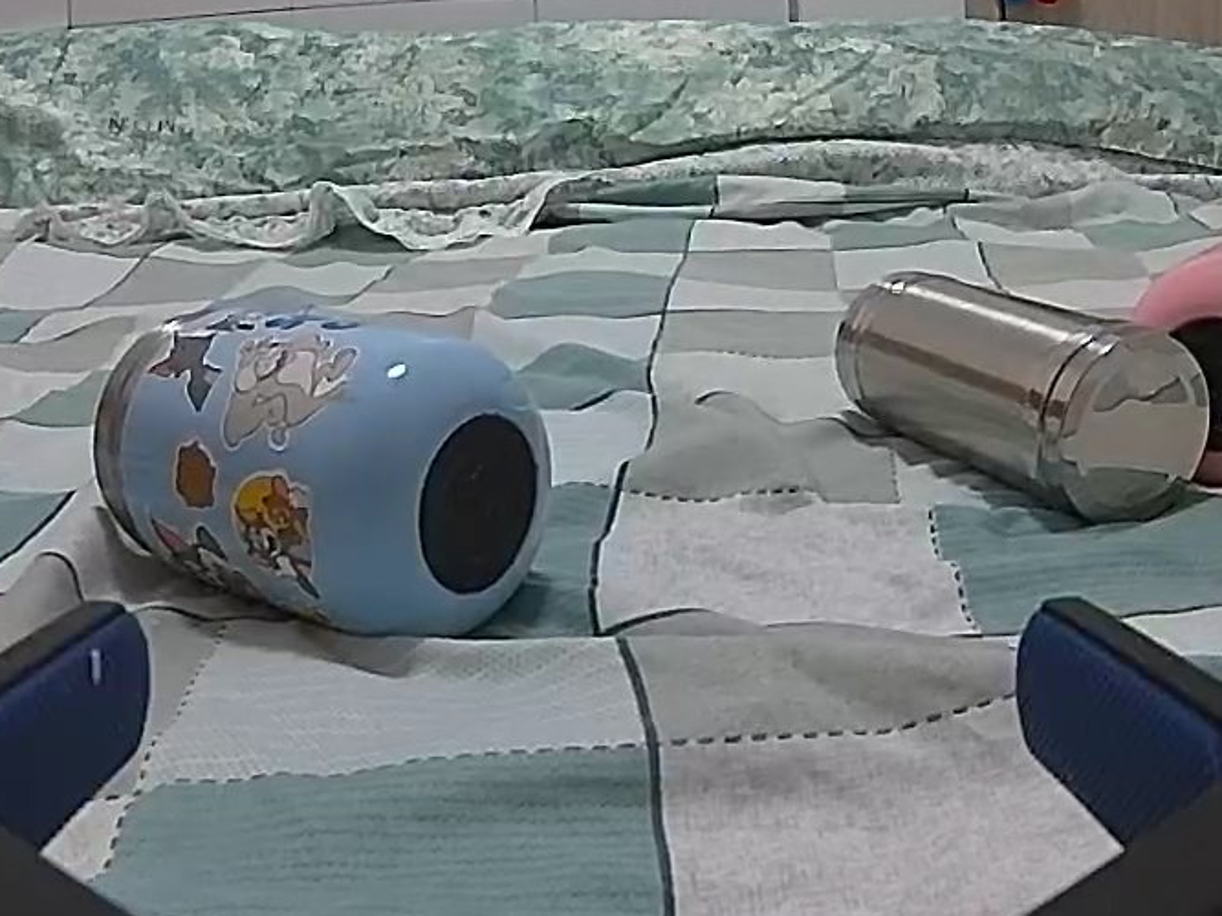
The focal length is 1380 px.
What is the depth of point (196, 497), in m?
0.342
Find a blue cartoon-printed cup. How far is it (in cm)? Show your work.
Pixel: (332, 469)
Edges: (287, 612), (352, 319)
Apparent size = sqrt((352 - 287)**2 + (612 - 319)**2) = 300 px
Real size ~ 7.6 cm
Distance from the camera = focal length * real size / apparent size = 1380 * 7.6 / 300 = 35.0 cm
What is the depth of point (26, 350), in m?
0.723
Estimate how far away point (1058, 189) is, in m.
1.049
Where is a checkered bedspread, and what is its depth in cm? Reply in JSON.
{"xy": [730, 742], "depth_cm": 25.3}
